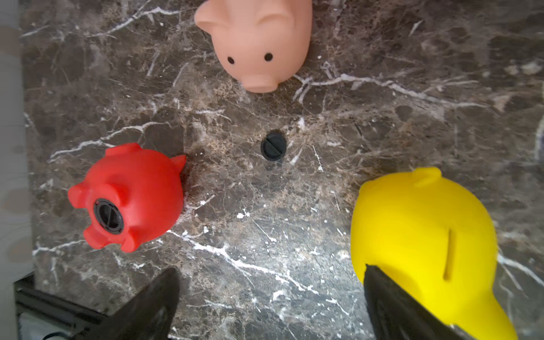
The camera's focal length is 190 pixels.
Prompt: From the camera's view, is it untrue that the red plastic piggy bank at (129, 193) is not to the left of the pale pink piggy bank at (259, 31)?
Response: Yes.

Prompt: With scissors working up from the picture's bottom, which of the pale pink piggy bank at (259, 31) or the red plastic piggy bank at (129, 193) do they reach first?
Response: The red plastic piggy bank.

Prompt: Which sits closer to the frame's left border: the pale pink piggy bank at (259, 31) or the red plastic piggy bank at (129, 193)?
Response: The red plastic piggy bank.

